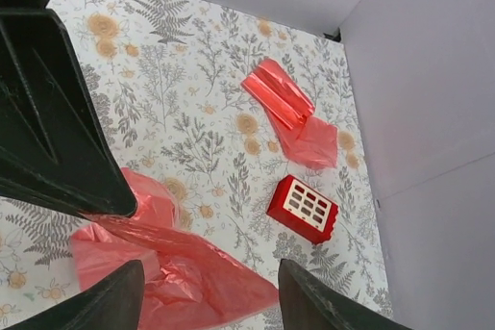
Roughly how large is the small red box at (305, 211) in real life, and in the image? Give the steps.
True span ≈ 10.3 cm
Edges: (275, 192), (333, 228)
Span in pixels = sqrt((333 - 275)^2 + (228 - 192)^2) = 68 px
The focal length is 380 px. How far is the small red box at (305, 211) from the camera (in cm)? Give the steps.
Depth = focal length * true span / span in pixels = 380 * 10.3 / 68 = 57.6 cm
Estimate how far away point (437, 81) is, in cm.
58.2
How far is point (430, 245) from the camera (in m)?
0.573
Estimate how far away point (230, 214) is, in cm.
54.8
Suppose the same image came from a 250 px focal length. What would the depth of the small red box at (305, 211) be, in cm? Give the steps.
Depth = focal length * true span / span in pixels = 250 * 10.3 / 68 = 37.9 cm
